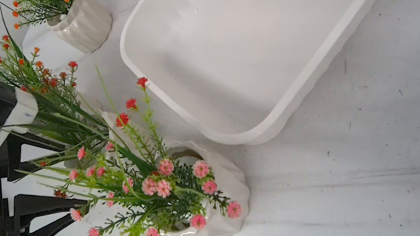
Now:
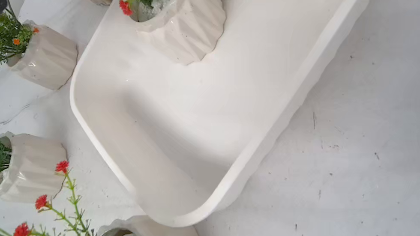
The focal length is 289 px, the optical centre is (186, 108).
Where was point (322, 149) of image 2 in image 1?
[352, 90]
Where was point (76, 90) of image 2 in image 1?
[126, 40]
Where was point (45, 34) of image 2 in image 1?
out of view
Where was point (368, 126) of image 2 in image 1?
[394, 70]
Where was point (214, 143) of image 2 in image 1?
[252, 90]
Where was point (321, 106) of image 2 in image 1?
[353, 55]
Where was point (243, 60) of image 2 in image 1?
[280, 20]
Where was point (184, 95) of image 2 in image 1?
[223, 52]
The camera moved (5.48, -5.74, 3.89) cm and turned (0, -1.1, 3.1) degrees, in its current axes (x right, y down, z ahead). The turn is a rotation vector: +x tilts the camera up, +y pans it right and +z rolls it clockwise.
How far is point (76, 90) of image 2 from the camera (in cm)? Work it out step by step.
Same point in image 1: (126, 40)
Lens distortion: small, but non-square pixels can throw off triangulation
Depth ≈ 34.8 cm
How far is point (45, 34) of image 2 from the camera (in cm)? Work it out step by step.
Same point in image 1: out of view, so can't triangulate
Depth ≈ 45.5 cm
